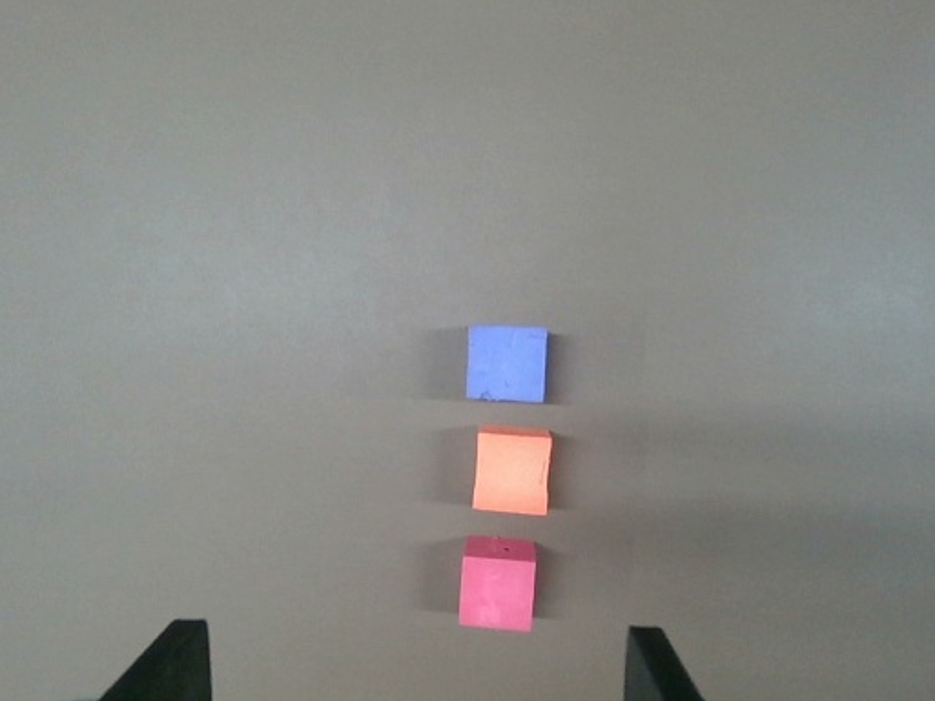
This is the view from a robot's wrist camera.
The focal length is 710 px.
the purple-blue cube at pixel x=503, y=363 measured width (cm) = 6
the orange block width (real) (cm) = 6
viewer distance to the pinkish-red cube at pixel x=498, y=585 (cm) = 58
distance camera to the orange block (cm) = 57
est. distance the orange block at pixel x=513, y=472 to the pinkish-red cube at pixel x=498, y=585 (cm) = 9
